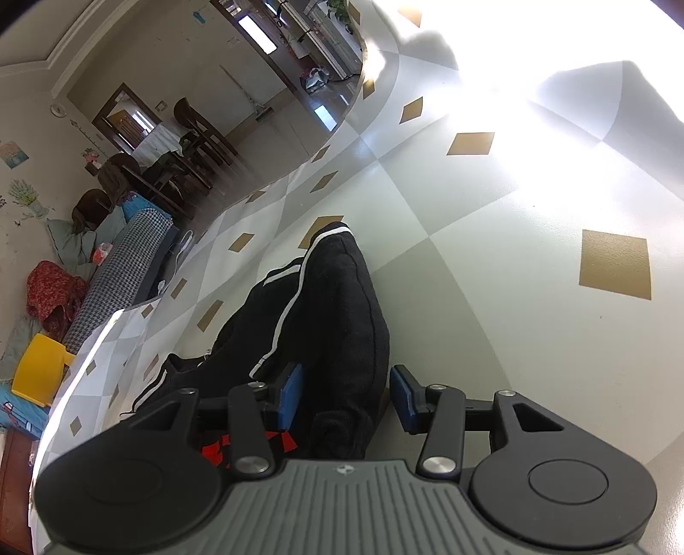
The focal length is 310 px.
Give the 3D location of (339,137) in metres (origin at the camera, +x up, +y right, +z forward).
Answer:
(0.320, -0.008, 0.585)

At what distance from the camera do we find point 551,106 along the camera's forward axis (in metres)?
0.21

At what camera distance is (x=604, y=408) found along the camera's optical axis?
0.10 m

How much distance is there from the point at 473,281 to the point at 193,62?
5.02 m

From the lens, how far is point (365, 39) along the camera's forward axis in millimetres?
456

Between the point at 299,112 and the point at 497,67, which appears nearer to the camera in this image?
the point at 497,67

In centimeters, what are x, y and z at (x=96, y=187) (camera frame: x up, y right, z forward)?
(85.2, -192.4, 182.3)

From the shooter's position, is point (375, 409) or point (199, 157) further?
point (199, 157)

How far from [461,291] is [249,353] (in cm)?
17.0

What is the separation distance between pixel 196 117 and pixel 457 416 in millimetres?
3217

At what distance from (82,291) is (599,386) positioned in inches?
75.04

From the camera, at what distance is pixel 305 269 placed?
0.782ft

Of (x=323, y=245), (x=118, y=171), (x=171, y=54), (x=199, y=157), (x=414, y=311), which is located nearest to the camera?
(x=414, y=311)

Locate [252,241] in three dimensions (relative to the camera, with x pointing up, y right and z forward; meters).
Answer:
(0.089, -0.147, 0.498)

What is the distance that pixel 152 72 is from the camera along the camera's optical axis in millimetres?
3072

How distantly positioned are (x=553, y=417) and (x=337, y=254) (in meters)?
0.17

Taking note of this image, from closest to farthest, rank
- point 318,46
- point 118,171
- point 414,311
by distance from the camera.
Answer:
point 414,311
point 118,171
point 318,46

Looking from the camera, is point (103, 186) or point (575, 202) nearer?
point (575, 202)

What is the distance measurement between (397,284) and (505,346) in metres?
0.09

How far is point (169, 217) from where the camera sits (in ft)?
6.61

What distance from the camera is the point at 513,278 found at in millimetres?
161

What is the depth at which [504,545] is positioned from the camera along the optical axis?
0.111ft

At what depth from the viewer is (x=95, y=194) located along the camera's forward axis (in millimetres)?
1808
